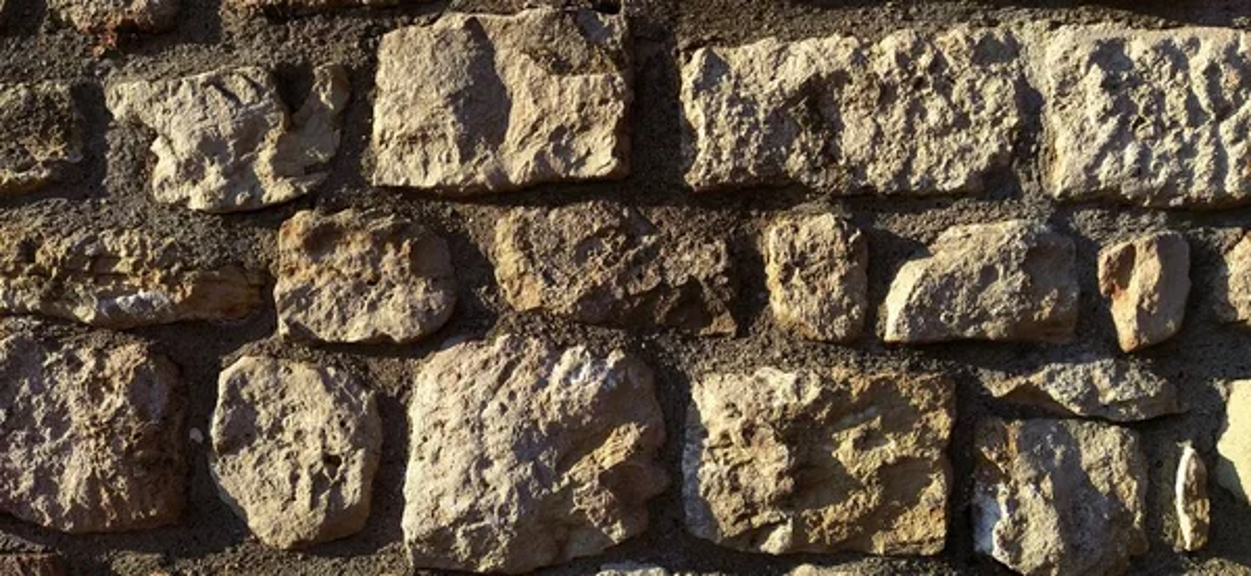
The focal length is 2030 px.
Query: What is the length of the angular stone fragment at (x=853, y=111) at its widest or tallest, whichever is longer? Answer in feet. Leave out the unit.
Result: 1.0
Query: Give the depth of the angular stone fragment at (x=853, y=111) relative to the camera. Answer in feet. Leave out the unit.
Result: 6.2
